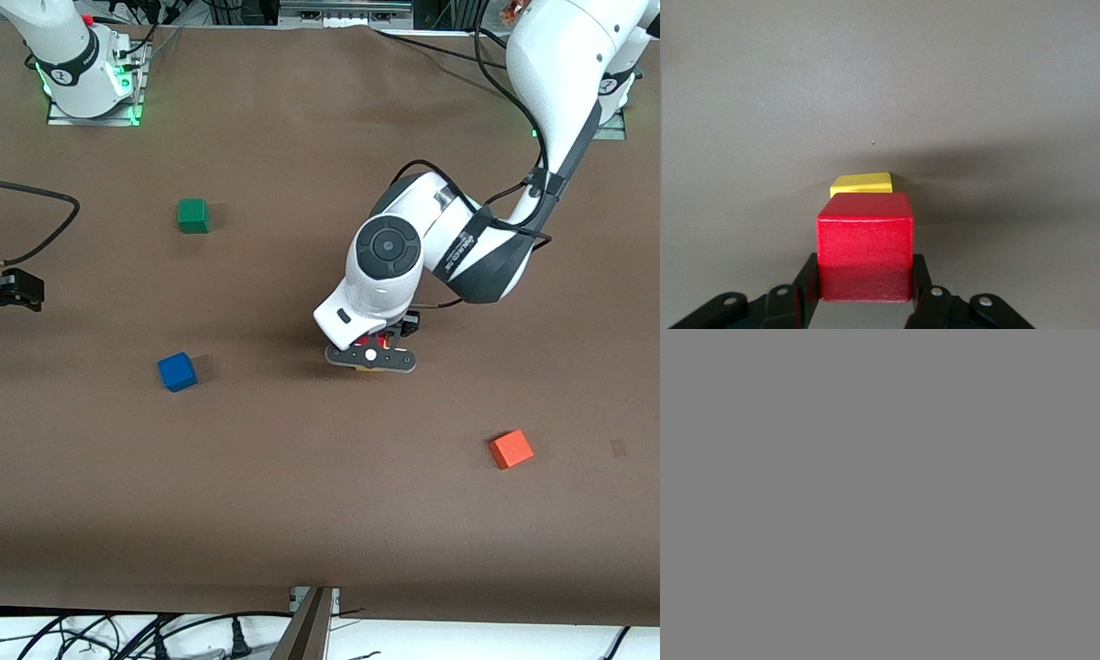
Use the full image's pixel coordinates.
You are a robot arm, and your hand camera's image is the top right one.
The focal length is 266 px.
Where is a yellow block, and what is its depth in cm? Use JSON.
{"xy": [861, 183], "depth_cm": 22.5}
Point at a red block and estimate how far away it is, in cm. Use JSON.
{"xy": [865, 240], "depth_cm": 13.4}
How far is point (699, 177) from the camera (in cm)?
26.0
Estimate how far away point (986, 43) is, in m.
0.24
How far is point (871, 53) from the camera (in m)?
0.24
